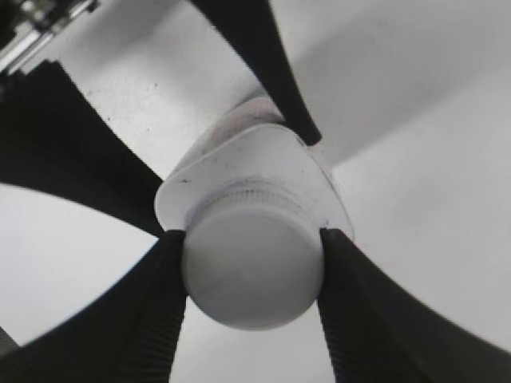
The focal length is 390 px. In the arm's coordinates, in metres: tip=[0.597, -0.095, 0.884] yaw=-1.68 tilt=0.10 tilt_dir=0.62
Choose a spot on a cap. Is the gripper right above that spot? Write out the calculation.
Cap: pixel (251, 267)
Spot straight below the gripper: (253, 259)
Offset right in the picture ≈ 0.001 m
Offset up in the picture ≈ 0.010 m (as if seen from straight overhead; perspective puts the point's pixel below the landing spot)
Picture right, in the arm's axes = (cos(yaw), sin(yaw)) = (cos(-1.68), sin(-1.68)) = (-0.109, -0.994)
Picture up, in the arm's axes = (-sin(yaw), cos(yaw)) = (0.994, -0.109)
Move = offset right × picture right + offset up × picture up = 0.001 × (-0.109, -0.994) + 0.010 × (0.994, -0.109) = (0.010, -0.002) m
New position = tip + move = (0.597, -0.095) + (0.010, -0.002) = (0.607, -0.097) m
Distance to move = √(0.010² + (-0.002)²) = 0.010 m
Lined up (within 0.02 m)? 0.010 < 0.02, so yes
